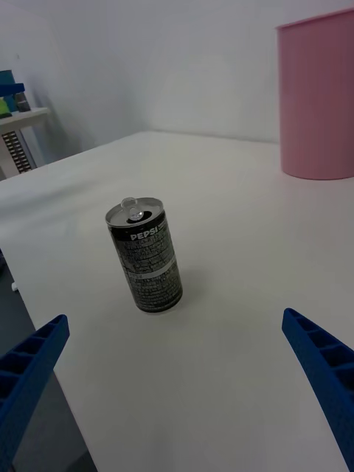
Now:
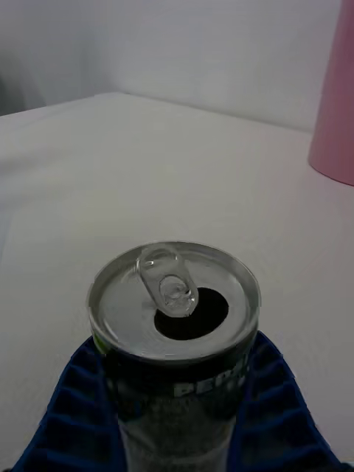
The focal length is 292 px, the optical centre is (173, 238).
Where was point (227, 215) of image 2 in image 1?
[211, 205]
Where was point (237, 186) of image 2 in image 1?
[223, 187]
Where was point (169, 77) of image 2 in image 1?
[186, 115]
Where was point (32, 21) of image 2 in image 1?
[85, 85]
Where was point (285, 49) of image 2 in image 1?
[264, 87]
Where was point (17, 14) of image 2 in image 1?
[74, 82]
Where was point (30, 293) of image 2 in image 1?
[90, 252]
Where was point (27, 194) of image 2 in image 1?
[86, 205]
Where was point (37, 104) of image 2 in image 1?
[89, 145]
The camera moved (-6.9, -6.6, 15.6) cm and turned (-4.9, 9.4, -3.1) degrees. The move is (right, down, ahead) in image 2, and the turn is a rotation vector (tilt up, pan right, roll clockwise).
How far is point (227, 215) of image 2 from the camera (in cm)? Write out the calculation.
Match in image 1: (211, 205)
Lens distortion: small
Without the rotation = (211, 205) rotated by (4.9, -9.4, 3.1) degrees = (165, 181)
Parallax in x = 165 − 227 = -62 px
Pixels from centre = 165 − 173 = -8 px
Depth = (focal length × move right − pixels from centre × move ahead) ÷ parallax = (292 × (-6.9) − (-8) × 15.6) ÷ (-62) = (-2014.8 − (-124.8)) ÷ (-62) = -1890 ÷ (-62) = 30.5 cm
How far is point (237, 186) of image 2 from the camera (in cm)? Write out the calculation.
Match in image 1: (223, 187)
Lens distortion: small
Without the rotation = (223, 187) rotated by (4.9, -9.4, 3.1) degrees = (178, 163)
Parallax in x = 178 − 237 = -59 px
Pixels from centre = 178 − 173 = 5 px
Depth = (focal length × move right − pixels from centre × move ahead) ÷ parallax = (292 × (-6.9) − 5 × 15.6) ÷ (-59) = (-2014.8 − 78) ÷ (-59) = -2092.8 ÷ (-59) = 35.5 cm
